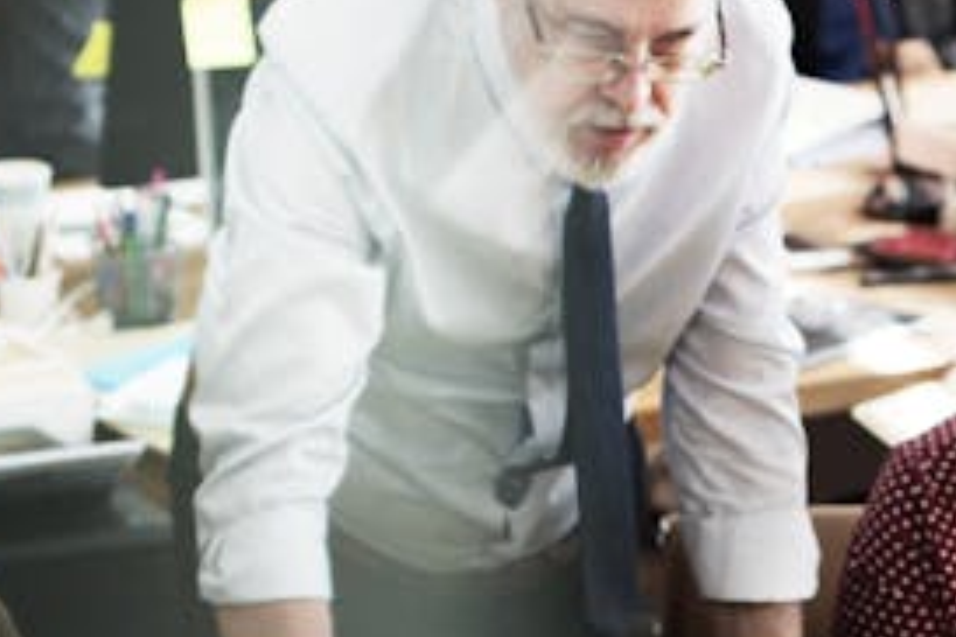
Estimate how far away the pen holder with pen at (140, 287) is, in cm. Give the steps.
Opposite edges: (136, 246), (136, 328)
Real size parallel to the image plane ~ 7.2 cm
Apparent size = 328 - 246 = 82 px
Focal length ~ 3300 px
Depth = focal length * real size / apparent size = 3300 * 7.2 / 82 = 289.8 cm
